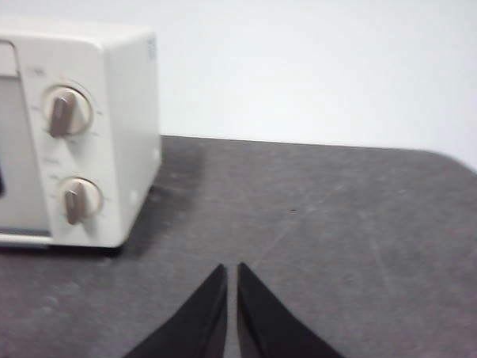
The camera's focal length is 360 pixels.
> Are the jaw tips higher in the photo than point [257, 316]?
Yes.
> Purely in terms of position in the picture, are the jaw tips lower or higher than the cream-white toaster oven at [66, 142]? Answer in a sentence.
In the picture, the jaw tips appear lower than the cream-white toaster oven at [66, 142].
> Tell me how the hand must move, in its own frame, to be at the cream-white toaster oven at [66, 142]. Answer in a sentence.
130 millimeters to the left, 4 millimeters up and 175 millimeters forward to get there.
